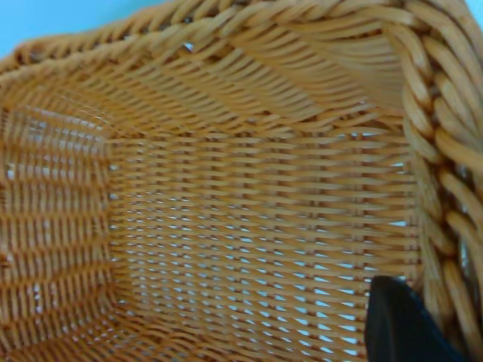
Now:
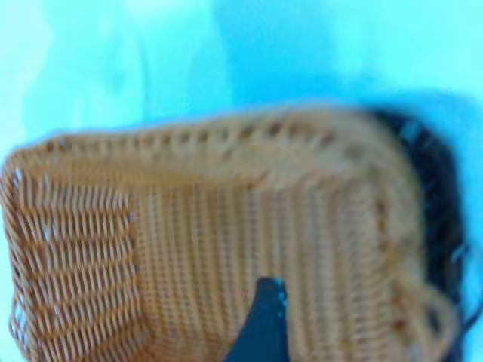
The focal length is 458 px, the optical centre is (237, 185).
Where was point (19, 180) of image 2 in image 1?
out of view
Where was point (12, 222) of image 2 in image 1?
out of view
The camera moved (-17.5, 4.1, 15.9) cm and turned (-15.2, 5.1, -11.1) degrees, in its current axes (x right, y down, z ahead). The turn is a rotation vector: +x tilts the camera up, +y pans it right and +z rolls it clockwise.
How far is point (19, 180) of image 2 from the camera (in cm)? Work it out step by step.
Match in image 1: out of view, so can't triangulate
Depth ≈ 33.8 cm
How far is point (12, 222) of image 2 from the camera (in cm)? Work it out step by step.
Match in image 1: out of view, so can't triangulate
Depth ≈ 33.9 cm
